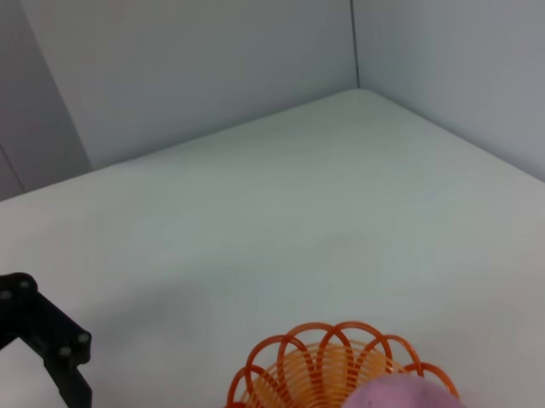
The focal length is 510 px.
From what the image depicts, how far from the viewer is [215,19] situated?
0.666 m

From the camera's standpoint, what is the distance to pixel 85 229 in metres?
0.569

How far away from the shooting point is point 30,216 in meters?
0.617

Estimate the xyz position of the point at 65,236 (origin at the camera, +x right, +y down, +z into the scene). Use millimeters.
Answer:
(-230, 34, 564)

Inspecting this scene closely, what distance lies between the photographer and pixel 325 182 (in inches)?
22.17

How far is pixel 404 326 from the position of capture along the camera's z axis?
374 mm

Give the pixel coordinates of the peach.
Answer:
[401,396]

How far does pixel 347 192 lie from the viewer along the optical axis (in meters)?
0.537

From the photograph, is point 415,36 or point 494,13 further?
point 415,36

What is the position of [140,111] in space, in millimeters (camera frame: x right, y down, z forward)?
(-183, -125, 689)

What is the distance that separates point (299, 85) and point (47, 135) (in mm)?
550

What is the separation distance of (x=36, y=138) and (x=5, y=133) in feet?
0.175

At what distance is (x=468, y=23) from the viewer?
0.523m

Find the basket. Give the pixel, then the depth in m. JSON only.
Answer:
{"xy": [316, 365], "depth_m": 0.330}

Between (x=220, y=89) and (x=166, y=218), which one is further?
(x=220, y=89)

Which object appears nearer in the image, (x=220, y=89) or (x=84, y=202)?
(x=84, y=202)

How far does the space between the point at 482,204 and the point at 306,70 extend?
363 millimetres

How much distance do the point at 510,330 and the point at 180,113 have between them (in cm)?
50.6

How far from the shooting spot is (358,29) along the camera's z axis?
2.406 ft
